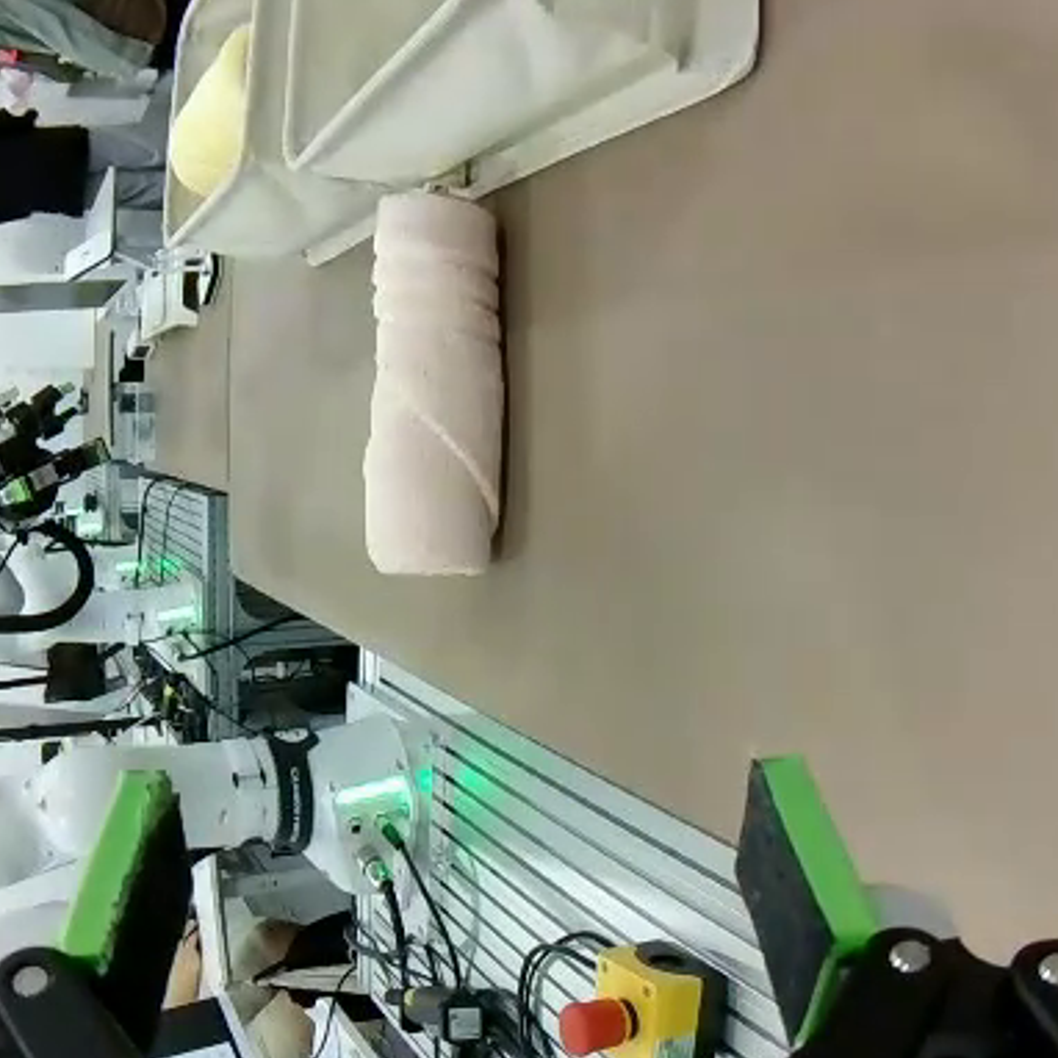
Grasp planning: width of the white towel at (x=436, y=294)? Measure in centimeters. 7.0
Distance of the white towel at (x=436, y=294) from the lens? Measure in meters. 0.536
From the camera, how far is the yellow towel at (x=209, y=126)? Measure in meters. 0.734
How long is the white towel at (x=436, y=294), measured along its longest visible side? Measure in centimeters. 20.9
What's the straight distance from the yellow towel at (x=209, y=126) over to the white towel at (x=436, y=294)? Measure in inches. 13.2
